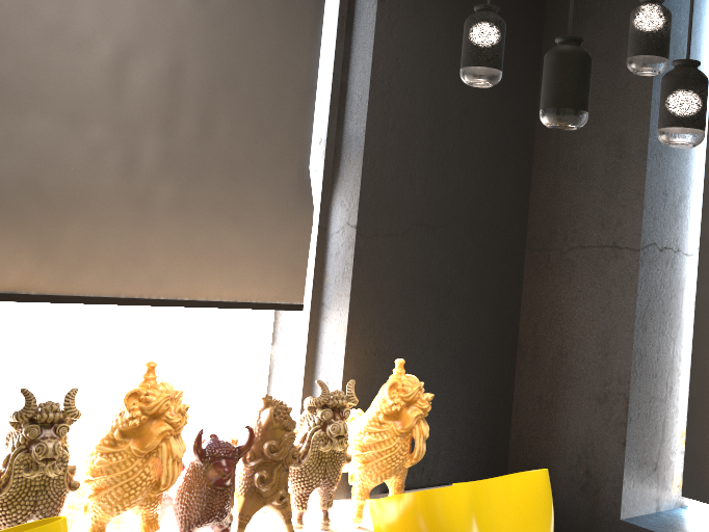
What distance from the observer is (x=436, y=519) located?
2.91 meters

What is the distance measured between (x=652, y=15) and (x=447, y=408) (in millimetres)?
2296

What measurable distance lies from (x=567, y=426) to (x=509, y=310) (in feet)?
2.05

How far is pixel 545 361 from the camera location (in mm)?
4541

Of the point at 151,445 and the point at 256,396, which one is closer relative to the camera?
the point at 151,445

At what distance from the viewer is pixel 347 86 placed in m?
4.10

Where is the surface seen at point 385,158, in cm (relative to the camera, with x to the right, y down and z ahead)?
(14, -48, 406)

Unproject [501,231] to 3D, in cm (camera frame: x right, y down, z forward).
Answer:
(73, -17, 456)

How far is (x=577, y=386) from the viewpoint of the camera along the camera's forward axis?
4.38 meters

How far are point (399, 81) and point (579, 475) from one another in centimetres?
201

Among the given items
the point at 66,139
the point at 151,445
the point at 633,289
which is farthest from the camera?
the point at 633,289

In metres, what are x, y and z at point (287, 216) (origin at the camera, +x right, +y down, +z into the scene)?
(-0.29, -0.22, 4.01)

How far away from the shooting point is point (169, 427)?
9.68 feet

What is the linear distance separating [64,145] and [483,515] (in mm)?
1974

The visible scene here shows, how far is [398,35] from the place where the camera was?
13.3 feet

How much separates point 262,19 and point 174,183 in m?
0.82

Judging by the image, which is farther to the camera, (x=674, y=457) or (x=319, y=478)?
(x=674, y=457)

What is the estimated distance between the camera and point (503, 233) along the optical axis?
4.57m

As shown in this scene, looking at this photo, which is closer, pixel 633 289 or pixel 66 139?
pixel 66 139

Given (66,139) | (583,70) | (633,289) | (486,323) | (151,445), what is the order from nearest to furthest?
(583,70), (151,445), (66,139), (633,289), (486,323)

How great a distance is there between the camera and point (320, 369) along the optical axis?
13.5ft

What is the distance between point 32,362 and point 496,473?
229 centimetres

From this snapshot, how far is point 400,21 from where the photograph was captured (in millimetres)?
4056
